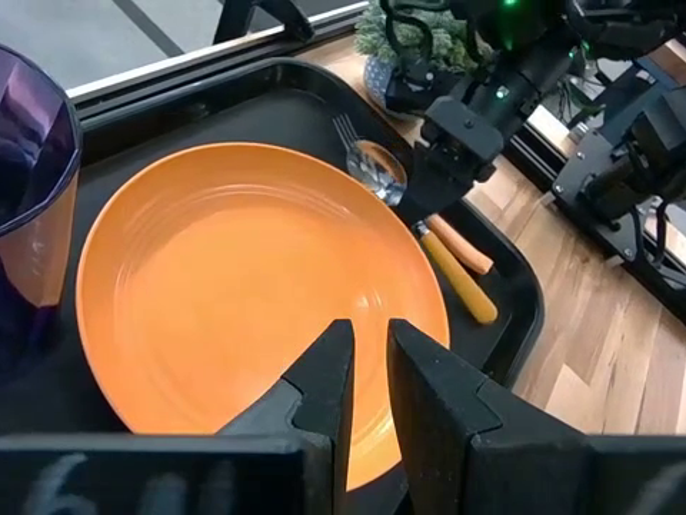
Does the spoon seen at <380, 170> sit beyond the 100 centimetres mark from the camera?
No

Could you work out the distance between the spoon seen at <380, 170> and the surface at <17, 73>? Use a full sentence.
Measured point to point, the spoon seen at <380, 170> and the surface at <17, 73> are 32.8 centimetres apart.

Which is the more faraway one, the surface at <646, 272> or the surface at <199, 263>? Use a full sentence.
Of the surface at <646, 272> and the surface at <199, 263>, the one sitting further away is the surface at <646, 272>.

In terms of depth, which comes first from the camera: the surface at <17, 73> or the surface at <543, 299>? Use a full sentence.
Comparing how far the surface at <17, 73> and the surface at <543, 299> are from the camera, the nearer is the surface at <17, 73>.

